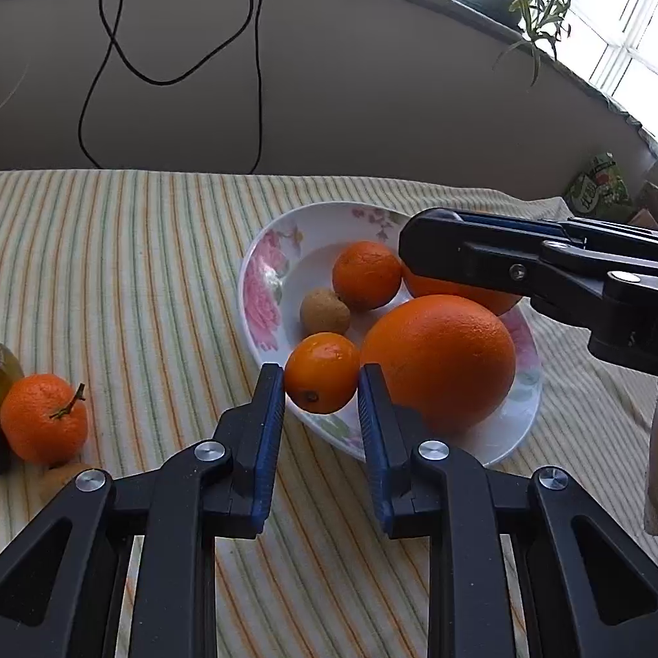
- Is the stalked mandarin @ (x=42, y=416)'s center x pixel coordinate greater than the small brown fruit @ (x=325, y=310)'s?
- No.
- To pass between the stalked mandarin @ (x=42, y=416) and the small orange @ (x=320, y=372) without going around either, which side of the stalked mandarin @ (x=42, y=416) should the fingers skim past, right or left?
- Right.
- Suppose the wrist-camera picture is spun 180 degrees. Of the small brown fruit @ (x=325, y=310) or the stalked mandarin @ (x=42, y=416), which ends up closer to the image's bottom?
- The small brown fruit.
- Which side of centre, left or right, is the only one the part of the striped cloth @ (x=72, y=257) is present in?
- Left.
- If each half of the frame held a separate inventory, which half's inventory, right or left, would contain the striped cloth @ (x=72, y=257)?
- Left.
